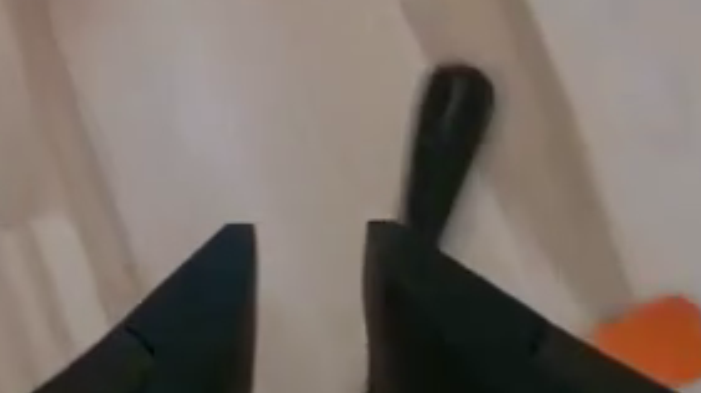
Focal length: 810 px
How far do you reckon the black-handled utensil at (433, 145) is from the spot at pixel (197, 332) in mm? 122 millimetres
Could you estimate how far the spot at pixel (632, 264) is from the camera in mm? 188 millimetres
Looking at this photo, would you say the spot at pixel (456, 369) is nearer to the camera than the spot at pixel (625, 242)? Yep
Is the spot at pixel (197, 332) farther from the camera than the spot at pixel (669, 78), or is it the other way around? The spot at pixel (669, 78)
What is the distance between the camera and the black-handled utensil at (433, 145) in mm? 187 millimetres
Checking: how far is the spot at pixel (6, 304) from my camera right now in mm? 177 millimetres
